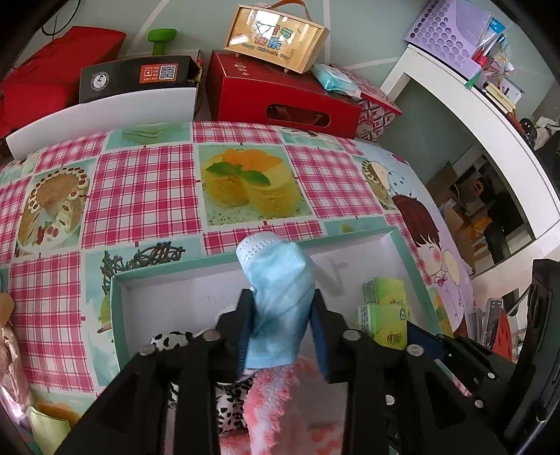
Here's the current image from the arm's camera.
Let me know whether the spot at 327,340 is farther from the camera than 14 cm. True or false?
false

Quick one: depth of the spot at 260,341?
10.2 cm

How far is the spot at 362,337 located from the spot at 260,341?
5.2 cm

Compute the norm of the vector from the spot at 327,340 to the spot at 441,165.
171.6 cm

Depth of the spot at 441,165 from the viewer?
117.2 cm

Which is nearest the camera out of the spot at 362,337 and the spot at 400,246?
the spot at 362,337

